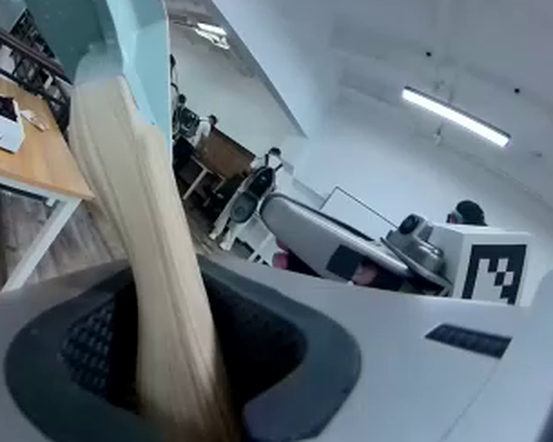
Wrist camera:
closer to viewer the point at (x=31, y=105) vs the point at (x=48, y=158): The point at (x=48, y=158)
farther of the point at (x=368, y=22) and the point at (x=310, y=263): The point at (x=368, y=22)
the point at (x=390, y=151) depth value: 421 cm
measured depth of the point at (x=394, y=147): 420 cm
